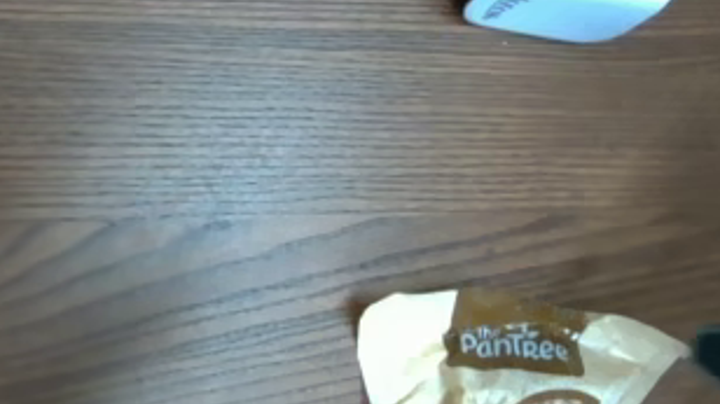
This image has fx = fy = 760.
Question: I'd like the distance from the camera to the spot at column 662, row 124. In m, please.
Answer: 0.44 metres.

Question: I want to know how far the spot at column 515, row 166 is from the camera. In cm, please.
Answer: 41 centimetres.

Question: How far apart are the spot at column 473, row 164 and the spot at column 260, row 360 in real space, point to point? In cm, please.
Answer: Best guess: 15 centimetres.

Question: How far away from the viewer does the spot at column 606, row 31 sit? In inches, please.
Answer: The depth is 16 inches.

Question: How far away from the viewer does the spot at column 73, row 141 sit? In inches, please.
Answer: It's about 13 inches away.

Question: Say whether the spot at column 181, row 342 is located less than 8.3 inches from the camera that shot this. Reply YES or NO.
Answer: NO

